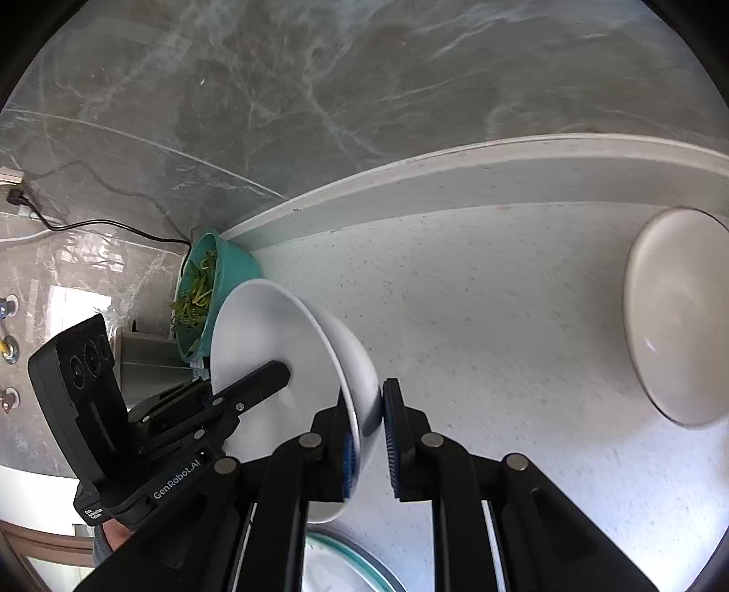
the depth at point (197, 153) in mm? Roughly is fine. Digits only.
180
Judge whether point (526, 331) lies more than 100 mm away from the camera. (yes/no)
yes
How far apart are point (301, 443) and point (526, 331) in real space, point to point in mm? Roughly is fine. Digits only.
166
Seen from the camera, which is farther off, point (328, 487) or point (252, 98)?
point (252, 98)
